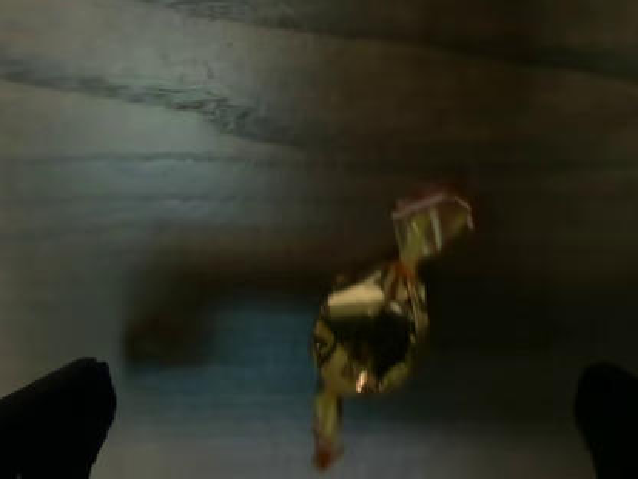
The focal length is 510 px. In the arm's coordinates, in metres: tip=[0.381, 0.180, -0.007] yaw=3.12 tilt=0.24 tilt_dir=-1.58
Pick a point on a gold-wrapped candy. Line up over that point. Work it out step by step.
Gold-wrapped candy: at (372, 328)
Where the gripper would land: (354, 361)
Error right in the image ~ 0.003 m
Error up in the image ~ 0.009 m
Image right, in the arm's axes = (cos(yaw), sin(yaw)) = (cos(3.12), sin(3.12)) = (-1.000, 0.022)
Image up, in the arm's axes = (-sin(yaw), cos(yaw)) = (-0.022, -1.000)
Move = error right * image right + error up * image up = 0.003 * (-1.000, 0.022) + 0.009 * (-0.022, -1.000) = (-0.003, -0.009) m
New position = tip + move = (0.381, 0.180) + (-0.003, -0.009) = (0.378, 0.171) m
Length of the move = sqrt((-0.003)**2 + (-0.009)**2) = 0.009 m
Lined up before moving (within 0.02 m)? 0.009 < 0.02, so yes
